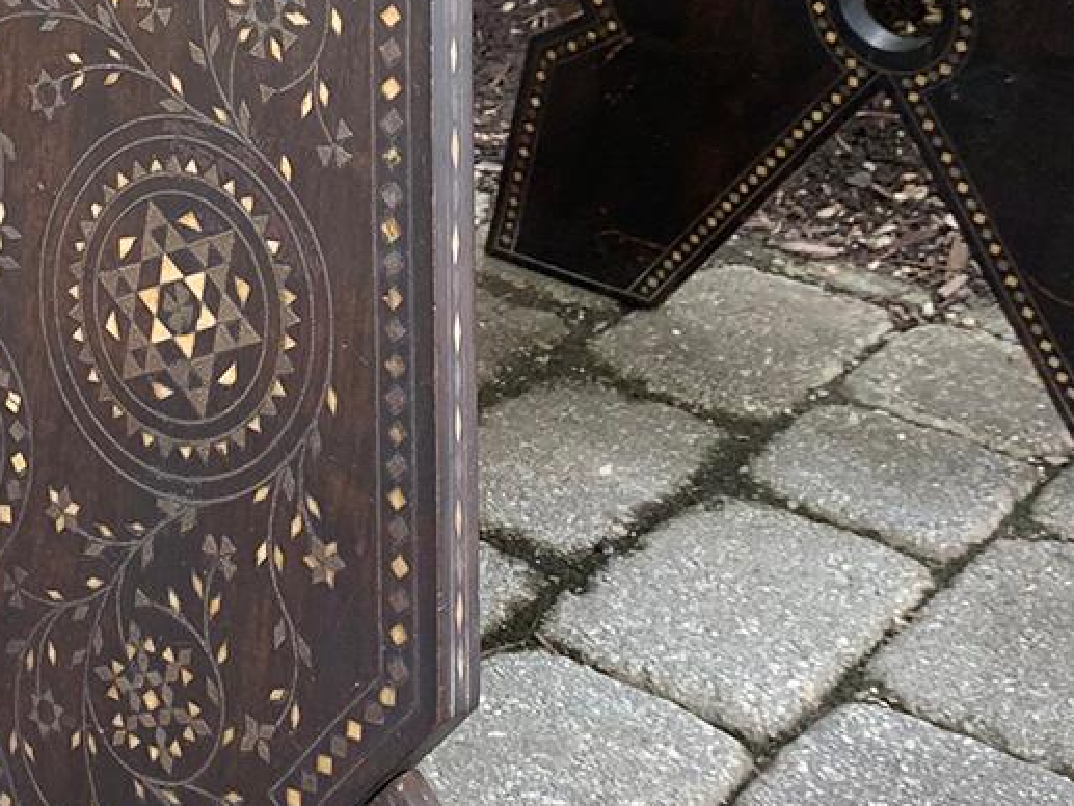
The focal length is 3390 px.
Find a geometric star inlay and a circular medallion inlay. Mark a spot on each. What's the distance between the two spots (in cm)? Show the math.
Geometric star inlay: pixel (179, 306), depth ≈ 75.1 cm
Circular medallion inlay: pixel (185, 306), depth ≈ 75.0 cm
Difference across the image ≈ 0.1 cm
Depth difference = 75.1 - 75.0 = 0.1 cm
Total distance = √(difference across the image² + depth difference²) = √(0.1² + 0.1²) = 0.1 cm
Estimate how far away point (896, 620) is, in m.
1.094
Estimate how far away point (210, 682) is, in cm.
75.0
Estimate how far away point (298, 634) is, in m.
0.734
